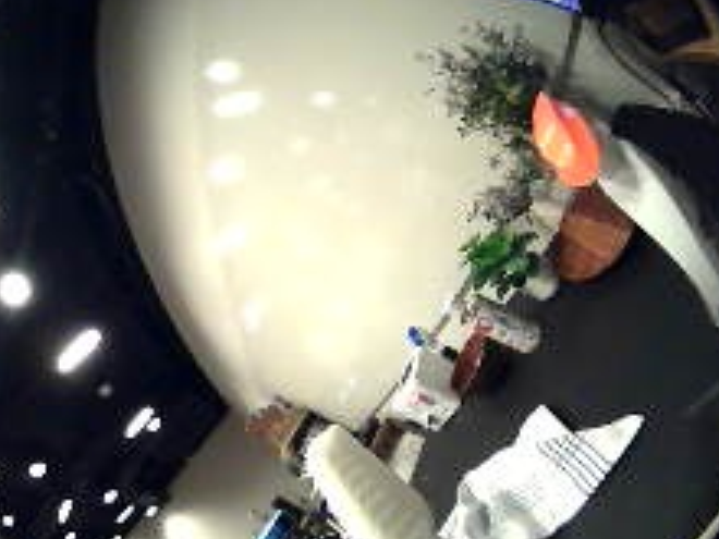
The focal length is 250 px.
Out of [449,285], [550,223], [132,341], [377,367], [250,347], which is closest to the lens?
[550,223]

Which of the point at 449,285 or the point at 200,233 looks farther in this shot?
the point at 200,233

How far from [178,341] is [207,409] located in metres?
2.340

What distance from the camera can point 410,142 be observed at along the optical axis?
2.238 feet

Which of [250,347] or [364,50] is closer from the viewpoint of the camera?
[364,50]

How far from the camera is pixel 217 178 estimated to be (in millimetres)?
1084

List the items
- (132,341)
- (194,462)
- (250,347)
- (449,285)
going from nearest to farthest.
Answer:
(449,285) → (250,347) → (132,341) → (194,462)

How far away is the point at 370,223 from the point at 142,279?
12.273ft

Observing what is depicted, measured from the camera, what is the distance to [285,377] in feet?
6.705

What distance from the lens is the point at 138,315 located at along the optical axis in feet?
9.312

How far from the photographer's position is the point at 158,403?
3.325 metres

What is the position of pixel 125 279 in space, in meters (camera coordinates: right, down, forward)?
(-3.216, 0.135, 2.552)

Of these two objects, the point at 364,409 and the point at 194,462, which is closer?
the point at 364,409

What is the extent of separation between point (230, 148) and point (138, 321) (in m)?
3.588

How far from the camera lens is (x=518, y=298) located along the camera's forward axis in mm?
668

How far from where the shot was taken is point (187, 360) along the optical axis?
3.978 m

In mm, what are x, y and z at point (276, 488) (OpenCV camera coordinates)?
(-1737, 4718, 3986)

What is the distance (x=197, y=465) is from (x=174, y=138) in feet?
21.915

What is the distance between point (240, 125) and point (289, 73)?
1.071 ft

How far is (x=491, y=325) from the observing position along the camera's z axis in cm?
49.2

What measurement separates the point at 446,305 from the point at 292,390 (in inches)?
78.77

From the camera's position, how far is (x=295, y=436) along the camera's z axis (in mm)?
2091

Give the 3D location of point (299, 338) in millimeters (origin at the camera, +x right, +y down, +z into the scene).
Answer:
(-389, 446, 1542)
